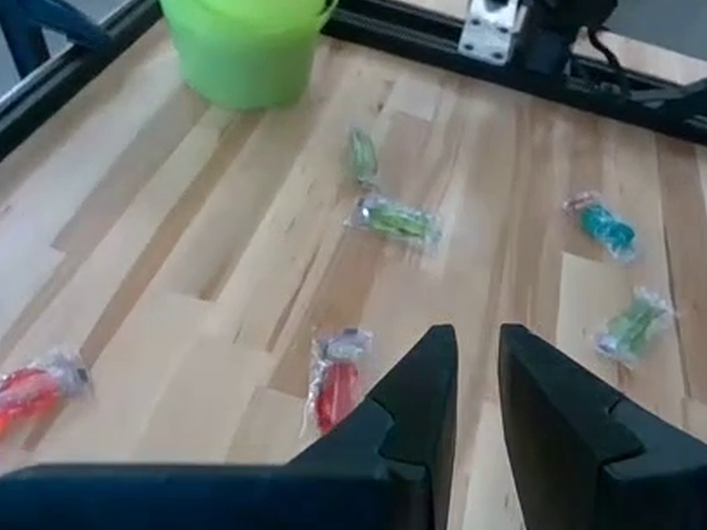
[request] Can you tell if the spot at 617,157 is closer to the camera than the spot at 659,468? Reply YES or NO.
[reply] NO
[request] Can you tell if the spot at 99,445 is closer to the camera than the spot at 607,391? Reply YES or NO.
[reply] NO
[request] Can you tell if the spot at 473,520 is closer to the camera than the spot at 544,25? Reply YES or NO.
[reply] YES
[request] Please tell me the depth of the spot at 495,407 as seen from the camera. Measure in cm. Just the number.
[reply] 33.9
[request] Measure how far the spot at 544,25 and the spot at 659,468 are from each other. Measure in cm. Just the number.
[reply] 53.1
